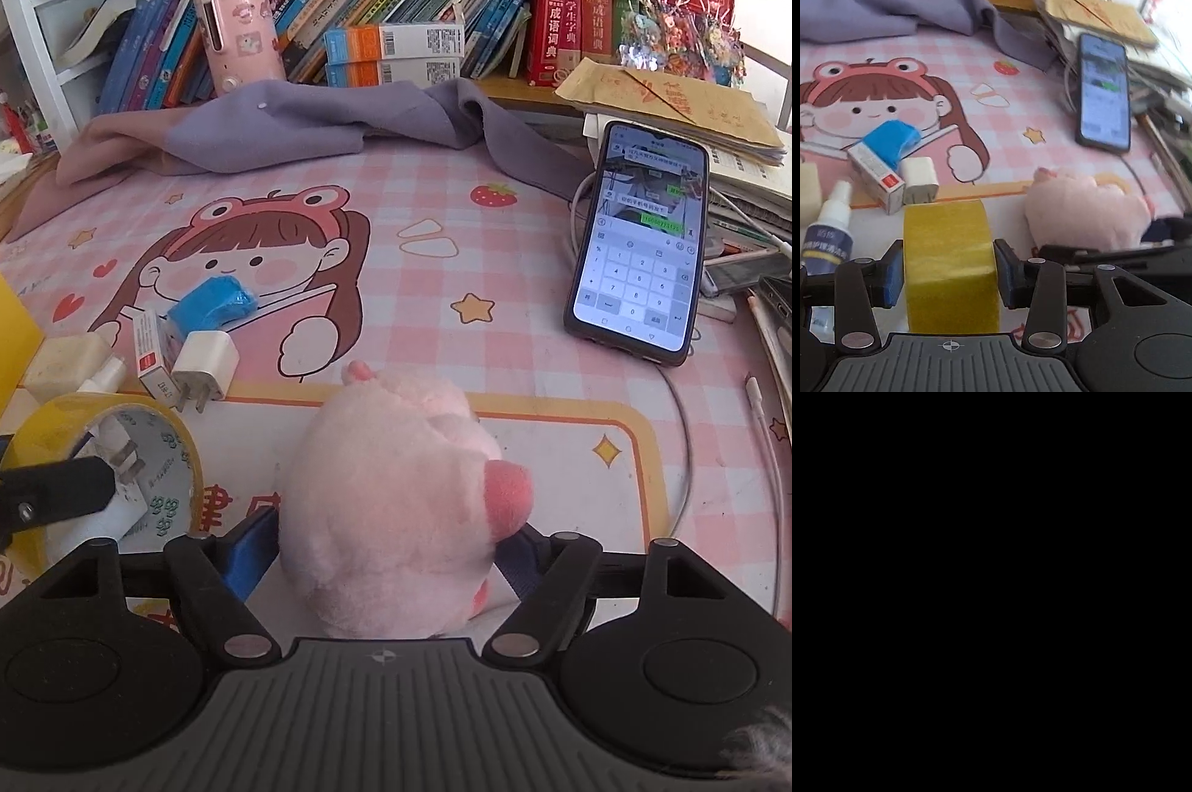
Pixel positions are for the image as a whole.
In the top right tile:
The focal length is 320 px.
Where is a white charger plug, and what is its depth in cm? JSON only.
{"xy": [919, 180], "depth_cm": 24.3}
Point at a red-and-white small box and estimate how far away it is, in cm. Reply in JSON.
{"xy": [877, 176], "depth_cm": 23.1}
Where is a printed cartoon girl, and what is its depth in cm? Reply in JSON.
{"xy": [866, 106], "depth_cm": 32.5}
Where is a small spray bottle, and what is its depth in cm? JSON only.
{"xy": [832, 230], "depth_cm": 19.5}
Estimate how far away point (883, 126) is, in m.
0.280
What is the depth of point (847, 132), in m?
0.296
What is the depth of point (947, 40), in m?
0.457
